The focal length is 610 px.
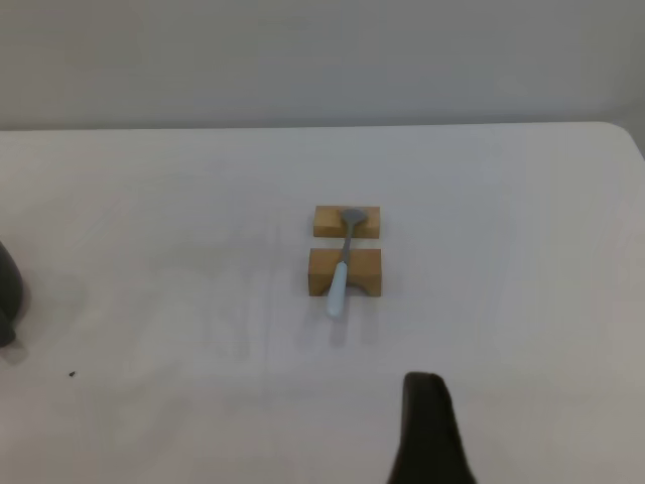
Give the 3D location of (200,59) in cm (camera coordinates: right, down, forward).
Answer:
(-12.8, -20.5, 67.0)

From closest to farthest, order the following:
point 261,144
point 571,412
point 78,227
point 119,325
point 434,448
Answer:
1. point 434,448
2. point 571,412
3. point 119,325
4. point 78,227
5. point 261,144

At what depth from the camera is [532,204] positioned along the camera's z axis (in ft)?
1.961

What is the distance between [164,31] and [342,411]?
0.439 m

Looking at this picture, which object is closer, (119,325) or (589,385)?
(589,385)

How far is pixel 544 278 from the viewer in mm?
525

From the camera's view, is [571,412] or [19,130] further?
[19,130]

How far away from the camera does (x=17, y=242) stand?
0.577 metres

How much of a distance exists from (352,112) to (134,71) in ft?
0.813

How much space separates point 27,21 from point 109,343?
0.368 m

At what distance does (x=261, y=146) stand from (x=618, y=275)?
0.381 metres

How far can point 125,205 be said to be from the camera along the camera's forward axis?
614 millimetres

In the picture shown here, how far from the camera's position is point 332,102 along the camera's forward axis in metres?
0.710

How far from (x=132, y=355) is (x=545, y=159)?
1.495 ft

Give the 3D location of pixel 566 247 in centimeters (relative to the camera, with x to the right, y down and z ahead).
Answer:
(22.3, -0.1, 55.3)

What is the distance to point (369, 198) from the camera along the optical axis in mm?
613

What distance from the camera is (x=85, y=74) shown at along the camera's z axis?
683 mm

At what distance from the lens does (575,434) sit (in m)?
0.420

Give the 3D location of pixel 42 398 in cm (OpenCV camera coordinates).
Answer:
(-20.1, 11.0, 45.2)

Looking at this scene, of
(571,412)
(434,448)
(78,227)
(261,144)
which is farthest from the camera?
(261,144)

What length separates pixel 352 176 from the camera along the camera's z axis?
2.095ft

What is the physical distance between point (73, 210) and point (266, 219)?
0.193 meters

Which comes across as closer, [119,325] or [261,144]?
[119,325]
